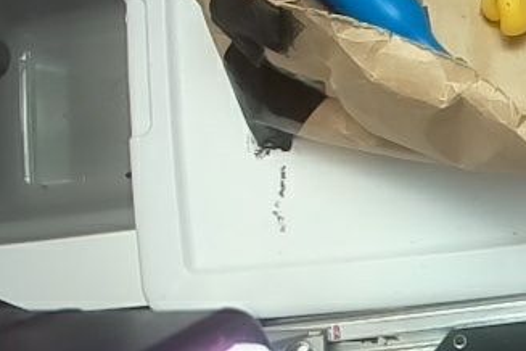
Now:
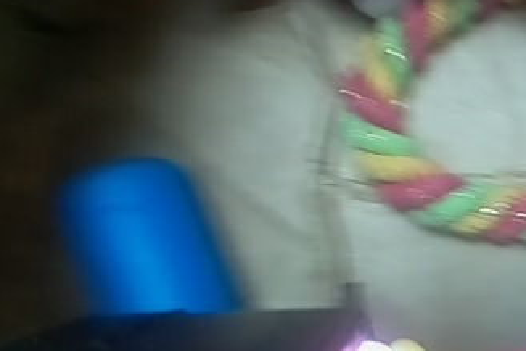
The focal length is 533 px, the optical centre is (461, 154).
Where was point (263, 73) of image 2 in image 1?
out of view
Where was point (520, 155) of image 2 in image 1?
out of view
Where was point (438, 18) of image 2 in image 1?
out of view
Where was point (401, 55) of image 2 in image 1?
out of view
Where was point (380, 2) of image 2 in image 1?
out of view
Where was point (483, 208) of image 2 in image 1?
out of view
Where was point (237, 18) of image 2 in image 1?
out of view
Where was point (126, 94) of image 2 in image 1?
out of view
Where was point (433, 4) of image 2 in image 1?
out of view
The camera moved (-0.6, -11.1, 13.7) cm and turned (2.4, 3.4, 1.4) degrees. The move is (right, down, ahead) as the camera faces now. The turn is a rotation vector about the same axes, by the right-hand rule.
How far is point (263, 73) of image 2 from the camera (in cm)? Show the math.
Match in image 1: out of view, so can't triangulate
Estimated depth ≈ 17.2 cm
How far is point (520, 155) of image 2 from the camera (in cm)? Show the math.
Match in image 1: out of view, so can't triangulate
Estimated depth ≈ 17.3 cm
